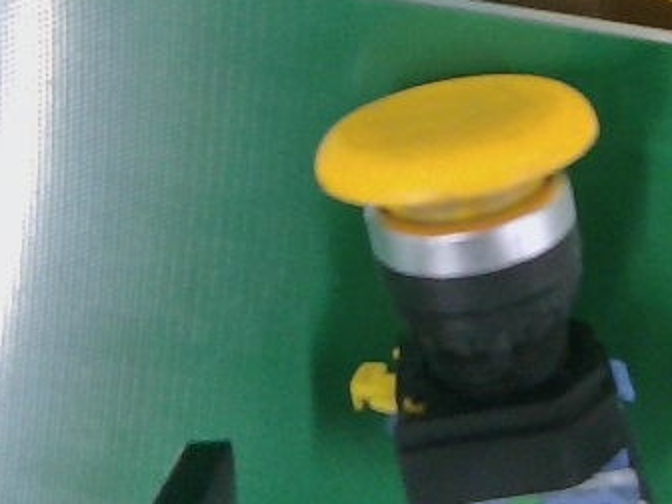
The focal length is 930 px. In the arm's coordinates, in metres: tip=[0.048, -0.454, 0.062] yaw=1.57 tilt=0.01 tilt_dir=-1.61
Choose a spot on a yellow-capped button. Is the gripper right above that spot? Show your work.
Yellow-capped button: at (459, 147)
Spot straight below the gripper: (510, 456)
Error right in the picture: about -0.007 m
Error up in the picture: about 0.058 m
Picture right, in the arm's axes = (cos(yaw), sin(yaw)) = (cos(1.57), sin(1.57)) = (0.001, 1.000)
Picture up, in the arm's axes = (-sin(yaw), cos(yaw)) = (-1.000, 0.001)
Move = error right * picture right + error up * picture up = -0.007 * (0.001, 1.000) + 0.058 * (-1.000, 0.001) = (-0.058, -0.007) m
Goal = tip + move = (0.048, -0.454) + (-0.058, -0.007) = (-0.010, -0.461) m
Length of the move = sqrt((-0.058)^2 + (-0.007)^2) = 0.058 m
Lined up (within 0.02 m)? 0.058 >= 0.02, so no
